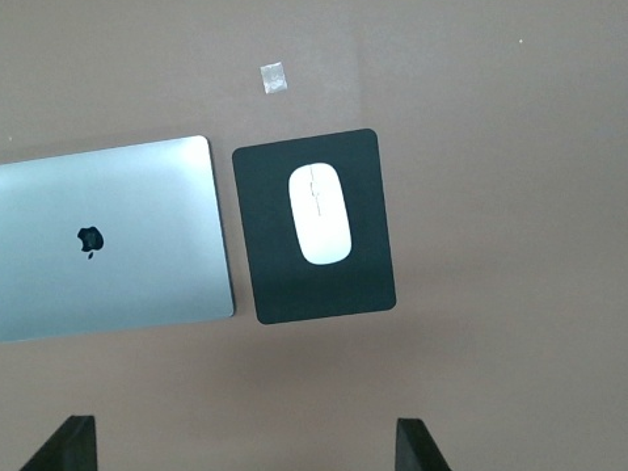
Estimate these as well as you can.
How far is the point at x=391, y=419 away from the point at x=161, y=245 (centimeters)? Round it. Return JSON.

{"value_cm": 34}

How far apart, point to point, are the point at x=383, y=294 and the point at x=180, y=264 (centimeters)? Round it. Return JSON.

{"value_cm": 24}

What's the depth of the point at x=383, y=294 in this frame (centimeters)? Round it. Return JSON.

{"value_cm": 60}

